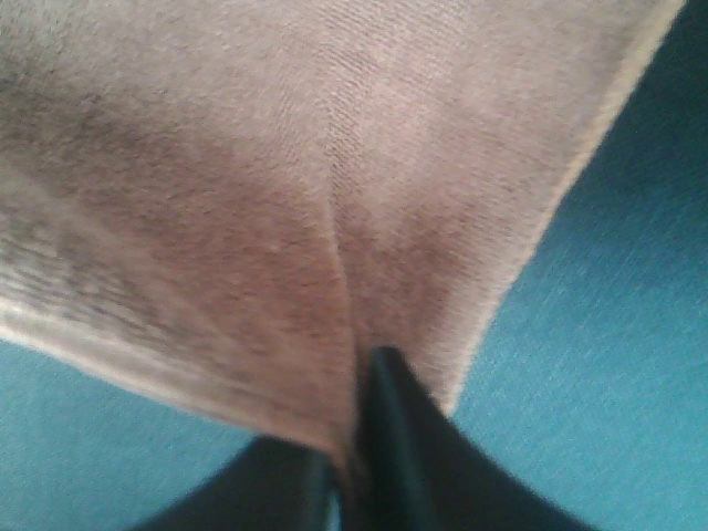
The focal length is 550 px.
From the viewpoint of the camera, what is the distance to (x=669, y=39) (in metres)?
0.143

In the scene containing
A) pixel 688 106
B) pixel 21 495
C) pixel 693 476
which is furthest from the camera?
pixel 21 495

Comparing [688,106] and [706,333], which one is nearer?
[688,106]

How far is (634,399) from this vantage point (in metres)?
0.193

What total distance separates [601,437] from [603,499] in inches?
1.24

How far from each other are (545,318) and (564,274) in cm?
1.7

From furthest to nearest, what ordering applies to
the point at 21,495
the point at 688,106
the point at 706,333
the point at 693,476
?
the point at 21,495 → the point at 693,476 → the point at 706,333 → the point at 688,106

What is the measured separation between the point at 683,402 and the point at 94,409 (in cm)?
22.4

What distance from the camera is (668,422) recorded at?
0.195 m

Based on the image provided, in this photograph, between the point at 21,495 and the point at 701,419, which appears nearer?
the point at 701,419

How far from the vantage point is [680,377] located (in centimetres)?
18.7

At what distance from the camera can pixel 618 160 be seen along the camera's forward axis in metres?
0.157

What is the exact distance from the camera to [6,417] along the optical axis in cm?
24.6

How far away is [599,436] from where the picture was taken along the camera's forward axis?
20.2cm

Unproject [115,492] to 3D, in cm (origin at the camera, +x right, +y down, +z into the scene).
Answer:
(-10.9, 11.2, 25.5)

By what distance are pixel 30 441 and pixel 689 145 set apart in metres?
0.280

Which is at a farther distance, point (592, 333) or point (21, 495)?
point (21, 495)

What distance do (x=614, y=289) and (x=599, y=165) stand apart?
4.3 cm

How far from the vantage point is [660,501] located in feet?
0.693

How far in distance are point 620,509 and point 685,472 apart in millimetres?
29

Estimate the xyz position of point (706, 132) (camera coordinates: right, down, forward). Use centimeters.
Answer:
(9.6, -3.1, 15.2)

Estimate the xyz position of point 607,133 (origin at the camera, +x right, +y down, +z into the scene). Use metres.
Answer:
(0.070, -0.031, 0.154)

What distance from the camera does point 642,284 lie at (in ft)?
0.571
